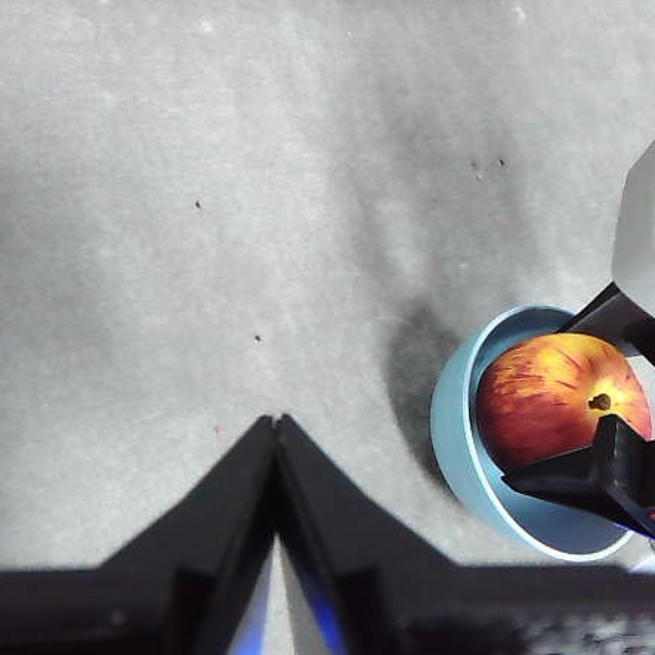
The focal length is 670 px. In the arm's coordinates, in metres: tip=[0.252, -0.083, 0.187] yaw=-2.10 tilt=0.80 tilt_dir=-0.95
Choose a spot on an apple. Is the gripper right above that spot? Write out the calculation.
Apple: pixel (547, 389)
Where the gripper would land: (109, 514)
Offset right in the picture: about 0.173 m
Offset up in the picture: about 0.050 m
Picture right, in the arm's axes = (cos(yaw), sin(yaw)) = (cos(-2.10), sin(-2.10)) = (-0.505, -0.863)
Picture up, in the arm's axes = (-sin(yaw), cos(yaw)) = (0.863, -0.505)
Move = offset right * picture right + offset up * picture up = 0.173 * (-0.505, -0.863) + 0.050 * (0.863, -0.505) = (-0.044, -0.175) m
Goal = tip + move = (0.252, -0.083) + (-0.044, -0.175) = (0.208, -0.258) m
Length of the move = sqrt((-0.044)^2 + (-0.175)^2) = 0.180 m
Lined up (within 0.02 m)? 0.180 >= 0.02, so no
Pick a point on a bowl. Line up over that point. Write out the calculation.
Bowl: pixel (564, 533)
Where the gripper would land: (109, 514)
Offset right in the picture: about 0.212 m
Offset up in the picture: about -0.007 m
Picture right, in the arm's axes = (cos(yaw), sin(yaw)) = (cos(-2.10), sin(-2.10)) = (-0.505, -0.863)
Picture up, in the arm's axes = (-sin(yaw), cos(yaw)) = (0.863, -0.505)
Move = offset right * picture right + offset up * picture up = 0.212 * (-0.505, -0.863) + (-0.007) * (0.863, -0.505) = (-0.113, -0.179) m
Goal = tip + move = (0.252, -0.083) + (-0.113, -0.179) = (0.139, -0.262) m
Length of the move = sqrt((-0.113)^2 + (-0.179)^2) = 0.212 m
Already lined up (within 0.02 m)? 0.212 >= 0.02, so no
